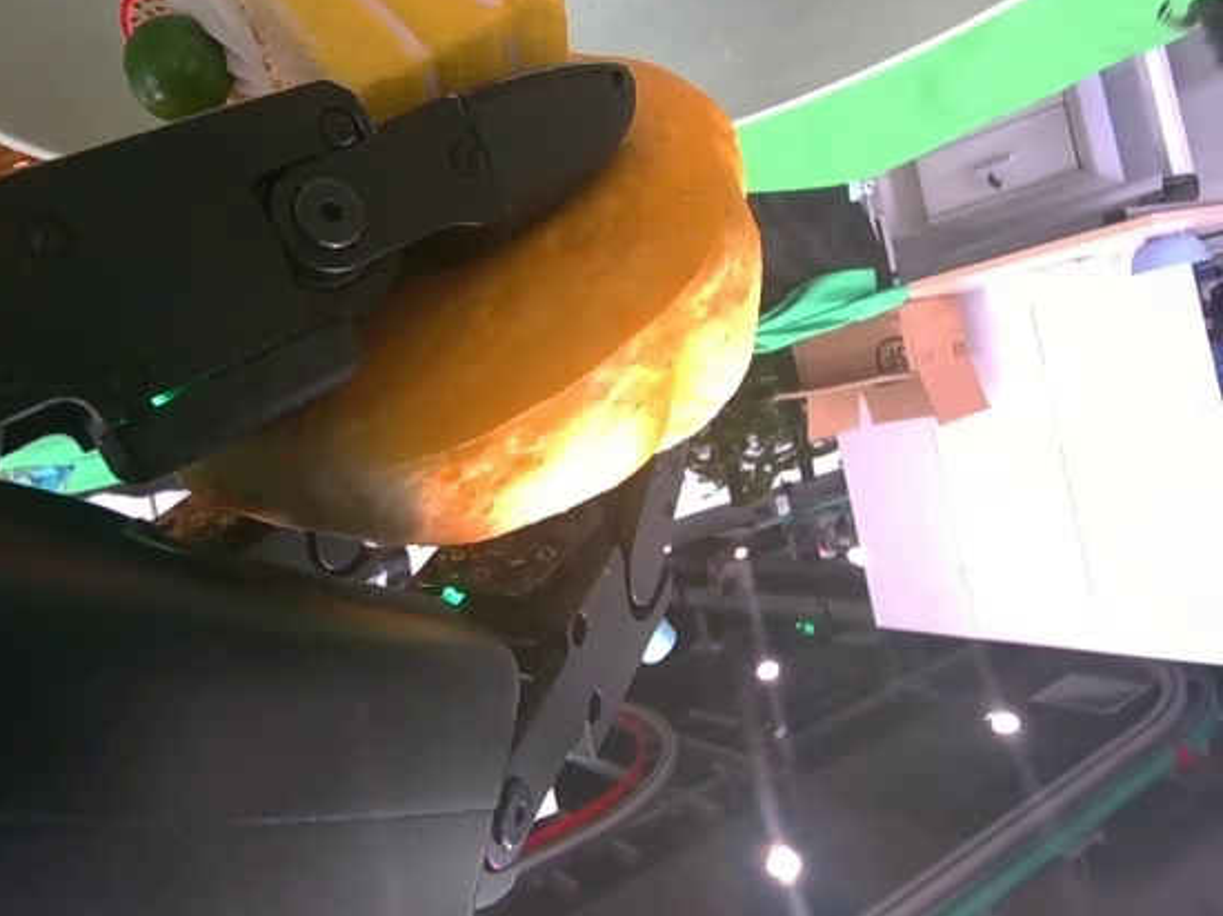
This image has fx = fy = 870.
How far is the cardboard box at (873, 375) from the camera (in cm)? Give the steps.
True span: about 51.8 cm
Edges: (784, 399), (967, 351)
Span in the image = sqrt((967 - 784)^2 + (399 - 351)^2) = 189 px
Distance from the camera = focal length * true span / span in the image = 870 * 51.8 / 189 = 238.4 cm
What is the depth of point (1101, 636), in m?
2.414
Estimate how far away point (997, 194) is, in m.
2.065
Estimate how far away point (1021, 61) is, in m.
0.528
